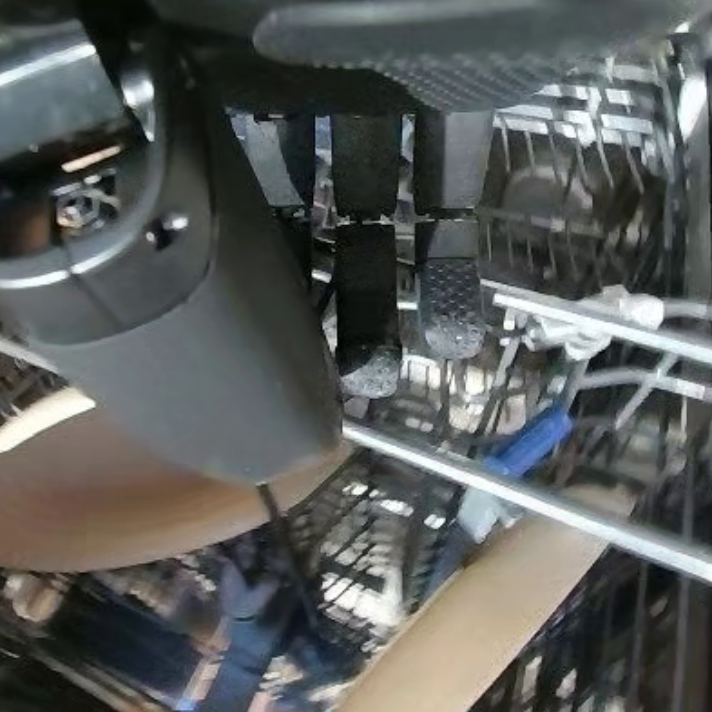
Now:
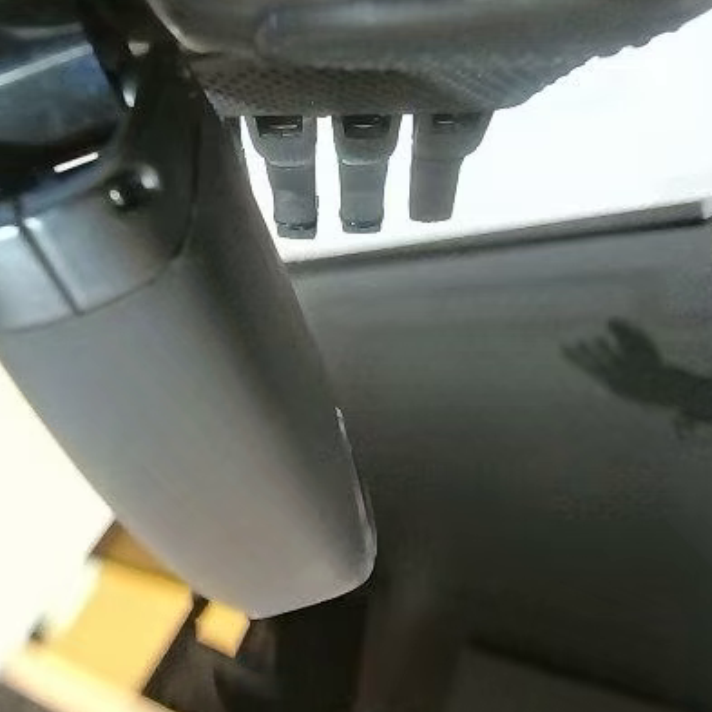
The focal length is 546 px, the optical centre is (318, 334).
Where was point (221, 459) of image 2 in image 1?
moved
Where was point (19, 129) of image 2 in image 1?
on the gripper
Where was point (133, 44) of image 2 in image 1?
on the gripper
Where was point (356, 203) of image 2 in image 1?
moved
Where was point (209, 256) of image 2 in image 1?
on the gripper
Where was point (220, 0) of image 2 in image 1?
on the gripper
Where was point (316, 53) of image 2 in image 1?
on the gripper
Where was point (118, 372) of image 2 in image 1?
moved
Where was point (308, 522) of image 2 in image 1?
moved
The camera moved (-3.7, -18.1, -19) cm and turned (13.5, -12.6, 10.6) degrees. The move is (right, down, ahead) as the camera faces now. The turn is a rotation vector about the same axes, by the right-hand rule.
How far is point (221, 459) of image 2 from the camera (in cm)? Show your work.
Match in image 1: it moved, so can't triangulate
Estimated depth ~ 7.7 cm
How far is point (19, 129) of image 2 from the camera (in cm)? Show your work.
Match in image 1: it moves with the camera, so can't triangulate
Estimated depth ~ 5.8 cm
